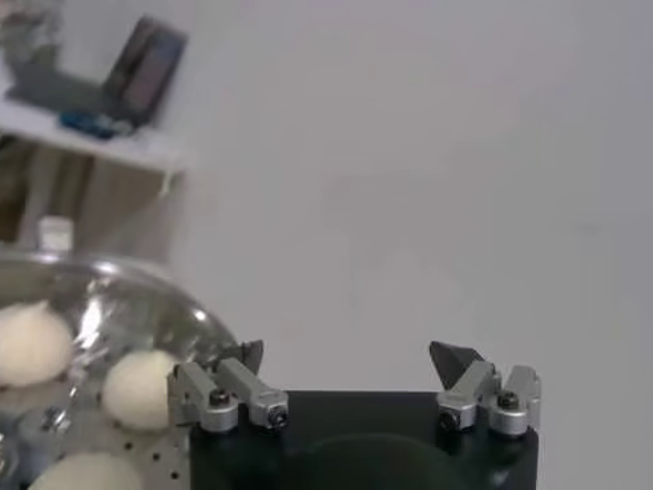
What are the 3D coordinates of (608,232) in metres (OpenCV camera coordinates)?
(0.237, -0.011, 0.367)

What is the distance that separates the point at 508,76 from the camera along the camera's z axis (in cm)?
46.3

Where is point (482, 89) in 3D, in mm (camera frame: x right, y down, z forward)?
(172, -171, 486)

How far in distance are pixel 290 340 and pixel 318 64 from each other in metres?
0.434

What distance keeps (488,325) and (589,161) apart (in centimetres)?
17.7

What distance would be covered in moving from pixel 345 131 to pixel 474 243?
27.8 centimetres

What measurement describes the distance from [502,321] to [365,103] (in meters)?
0.360

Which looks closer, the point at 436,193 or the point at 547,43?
the point at 547,43

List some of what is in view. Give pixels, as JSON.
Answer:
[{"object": "baozi", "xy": [19, 342]}, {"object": "steamer", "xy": [197, 320]}]

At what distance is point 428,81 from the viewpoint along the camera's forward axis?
0.547 metres

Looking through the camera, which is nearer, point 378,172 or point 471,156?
point 471,156

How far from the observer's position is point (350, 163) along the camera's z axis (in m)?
0.635

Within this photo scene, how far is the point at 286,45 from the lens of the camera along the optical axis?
29.78 inches

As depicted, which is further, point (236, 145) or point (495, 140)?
point (236, 145)

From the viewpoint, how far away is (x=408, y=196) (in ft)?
1.792

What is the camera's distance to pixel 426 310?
0.501m

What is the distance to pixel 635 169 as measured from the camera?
35.8 cm

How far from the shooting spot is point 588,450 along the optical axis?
35.5cm
